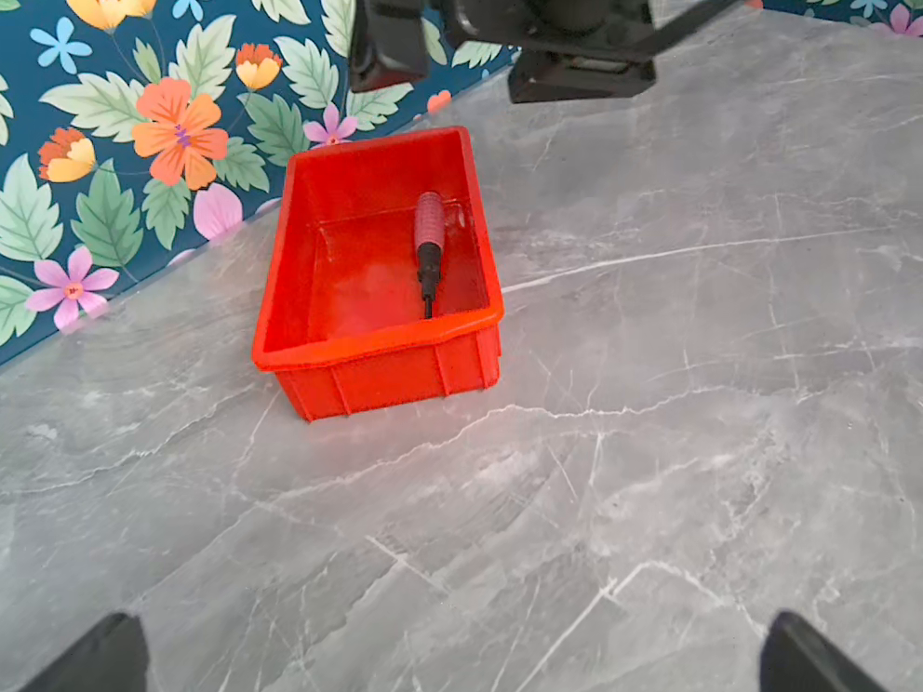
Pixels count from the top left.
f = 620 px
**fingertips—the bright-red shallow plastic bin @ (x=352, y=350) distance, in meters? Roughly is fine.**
I estimate 0.23 meters.

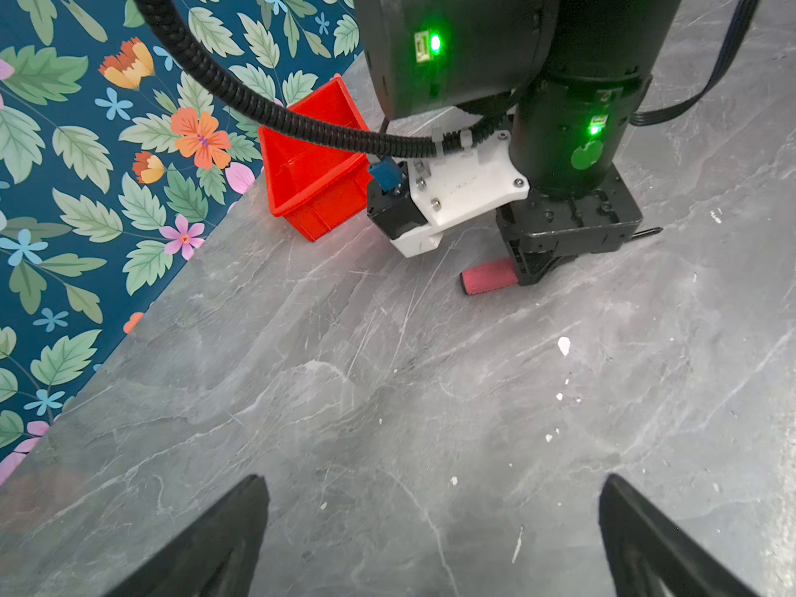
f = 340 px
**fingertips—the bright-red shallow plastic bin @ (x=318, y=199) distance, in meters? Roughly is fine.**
I estimate 0.34 meters.

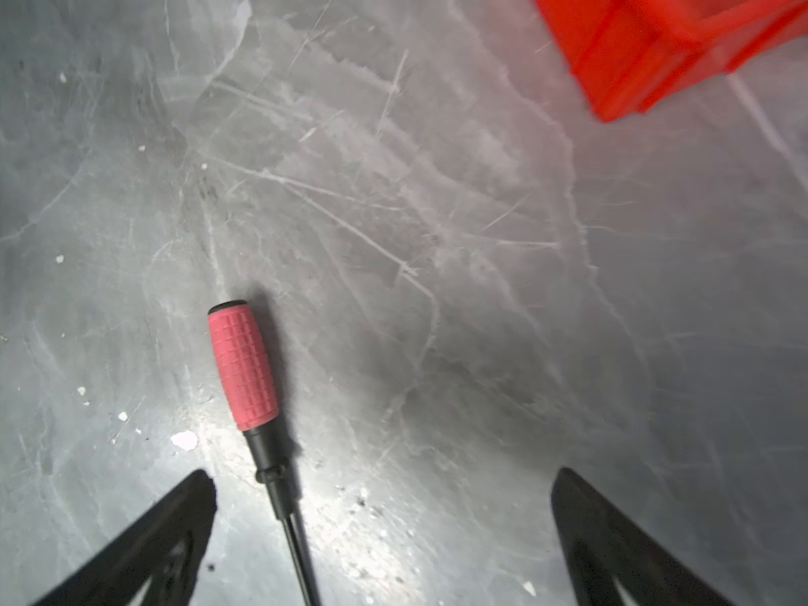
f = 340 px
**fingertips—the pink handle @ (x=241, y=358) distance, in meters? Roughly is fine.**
I estimate 0.09 meters.

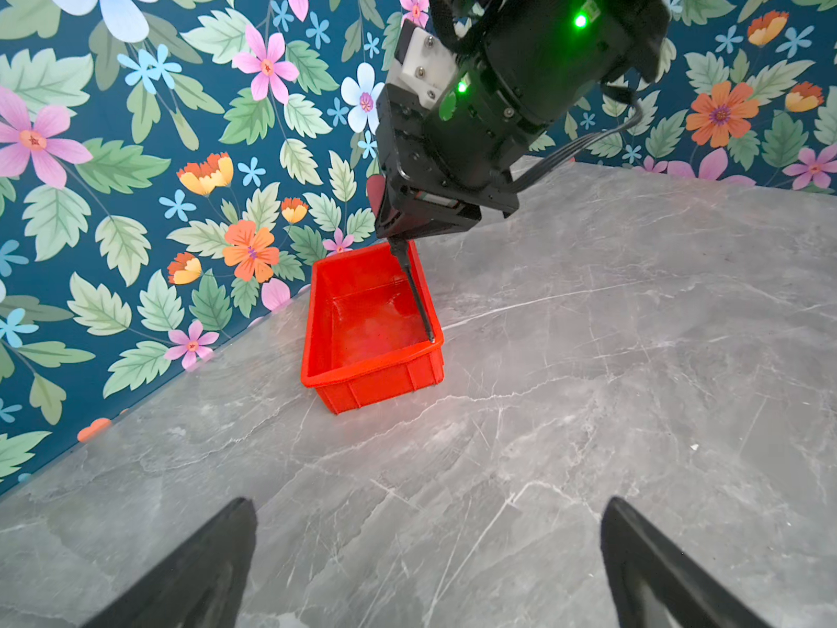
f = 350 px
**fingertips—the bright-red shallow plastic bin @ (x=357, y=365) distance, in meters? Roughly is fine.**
I estimate 0.23 meters.

